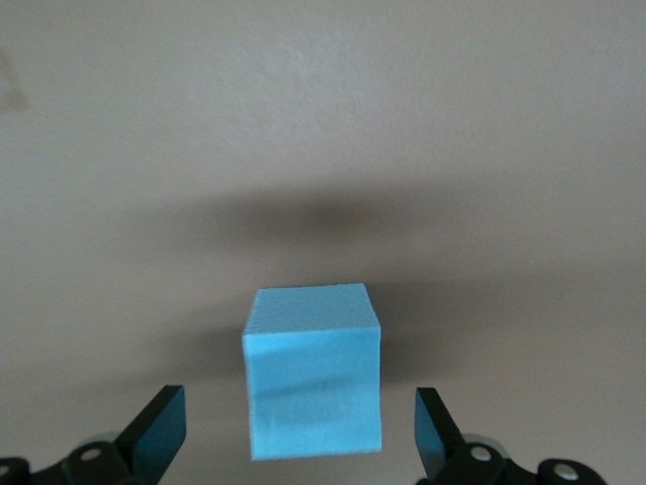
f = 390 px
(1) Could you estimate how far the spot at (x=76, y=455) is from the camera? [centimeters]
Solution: The spot at (x=76, y=455) is at a depth of 10.3 centimeters.
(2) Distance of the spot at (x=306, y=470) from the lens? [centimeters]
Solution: In camera coordinates, the spot at (x=306, y=470) has a depth of 25.6 centimeters.
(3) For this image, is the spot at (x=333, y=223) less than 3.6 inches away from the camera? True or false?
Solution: false
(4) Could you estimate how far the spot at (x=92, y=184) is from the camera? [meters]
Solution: The depth of the spot at (x=92, y=184) is 0.205 meters.
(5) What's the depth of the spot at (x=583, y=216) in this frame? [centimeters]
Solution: The distance from the camera to the spot at (x=583, y=216) is 22.3 centimeters.
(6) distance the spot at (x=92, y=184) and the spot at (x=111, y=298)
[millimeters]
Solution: The segment joining the spot at (x=92, y=184) and the spot at (x=111, y=298) has a length of 64 millimeters.
